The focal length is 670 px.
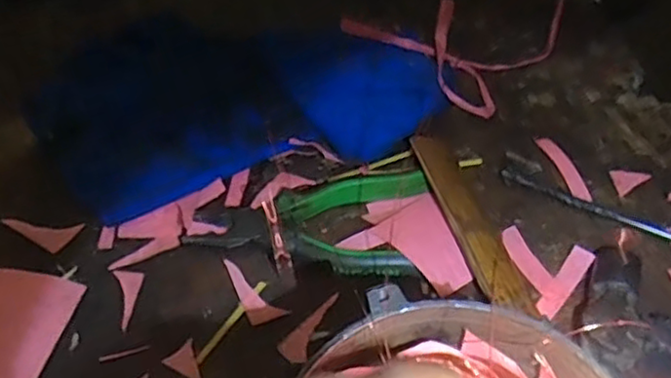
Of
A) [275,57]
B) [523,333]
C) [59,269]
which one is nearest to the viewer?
[523,333]

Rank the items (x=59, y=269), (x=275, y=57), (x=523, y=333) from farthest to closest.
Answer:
(x=275, y=57) → (x=59, y=269) → (x=523, y=333)

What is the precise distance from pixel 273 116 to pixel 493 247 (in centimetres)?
20.4

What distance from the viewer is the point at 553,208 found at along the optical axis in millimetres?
503

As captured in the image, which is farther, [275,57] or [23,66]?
[23,66]

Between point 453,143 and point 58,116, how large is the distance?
333mm

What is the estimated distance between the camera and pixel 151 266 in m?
0.489

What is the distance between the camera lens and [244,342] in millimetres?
447

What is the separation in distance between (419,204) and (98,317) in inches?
9.58

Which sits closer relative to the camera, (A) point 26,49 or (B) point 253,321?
(B) point 253,321

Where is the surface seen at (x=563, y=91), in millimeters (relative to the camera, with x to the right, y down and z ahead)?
(200, -86, 590)

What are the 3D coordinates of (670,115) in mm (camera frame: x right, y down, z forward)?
(279, -61, 561)

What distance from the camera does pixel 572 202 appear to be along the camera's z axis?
0.504 metres

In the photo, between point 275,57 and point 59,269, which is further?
point 275,57

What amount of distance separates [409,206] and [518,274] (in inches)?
3.67

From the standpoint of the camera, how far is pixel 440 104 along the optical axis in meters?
0.541

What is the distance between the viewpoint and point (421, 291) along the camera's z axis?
46.1 centimetres

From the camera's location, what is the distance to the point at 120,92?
573mm

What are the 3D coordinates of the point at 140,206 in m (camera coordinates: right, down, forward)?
(-0.150, 0.013, 0.520)

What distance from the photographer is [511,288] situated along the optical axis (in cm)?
43.9

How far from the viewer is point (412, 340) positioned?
298 mm

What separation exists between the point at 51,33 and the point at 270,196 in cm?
32.4

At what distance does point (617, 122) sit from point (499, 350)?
348mm
